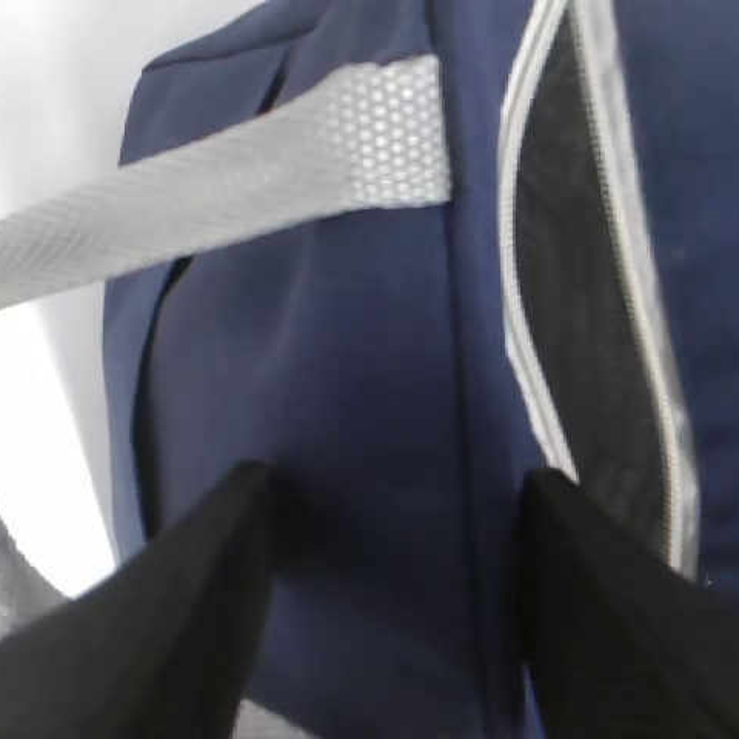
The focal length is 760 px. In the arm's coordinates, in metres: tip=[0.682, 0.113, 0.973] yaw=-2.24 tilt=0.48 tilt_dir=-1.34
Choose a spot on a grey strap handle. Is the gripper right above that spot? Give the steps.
Grey strap handle: pixel (359, 145)
Spot straight below the gripper: (405, 567)
Error right in the image ~ -0.013 m
Error up in the image ~ 0.061 m
Image right, in the arm's axes = (cos(yaw), sin(yaw)) = (cos(-2.24), sin(-2.24)) = (-0.620, -0.784)
Image up, in the arm's axes = (-sin(yaw), cos(yaw)) = (0.784, -0.620)
Move = error right * image right + error up * image up = -0.013 * (-0.620, -0.784) + 0.061 * (0.784, -0.620) = (0.056, -0.028) m
New position = tip + move = (0.682, 0.113) + (0.056, -0.028) = (0.738, 0.085) m
Distance to move = sqrt(0.056**2 + (-0.028)**2) = 0.063 m
Lined up (within 0.02 m)? 0.063 >= 0.02, so no
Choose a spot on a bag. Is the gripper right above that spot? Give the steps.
Bag: pixel (447, 314)
Spot straight below the gripper: (405, 567)
Error right in the image ~ -0.001 m
Error up in the image ~ 0.039 m
Image right, in the arm's axes = (cos(yaw), sin(yaw)) = (cos(-2.24), sin(-2.24)) = (-0.620, -0.784)
Image up, in the arm's axes = (-sin(yaw), cos(yaw)) = (0.784, -0.620)
Move = error right * image right + error up * image up = -0.001 * (-0.620, -0.784) + 0.039 * (0.784, -0.620) = (0.031, -0.023) m
New position = tip + move = (0.682, 0.113) + (0.031, -0.023) = (0.713, 0.090) m
Distance to move = sqrt(0.031**2 + (-0.023)**2) = 0.039 m
Lined up (within 0.02 m)? 0.039 >= 0.02, so no
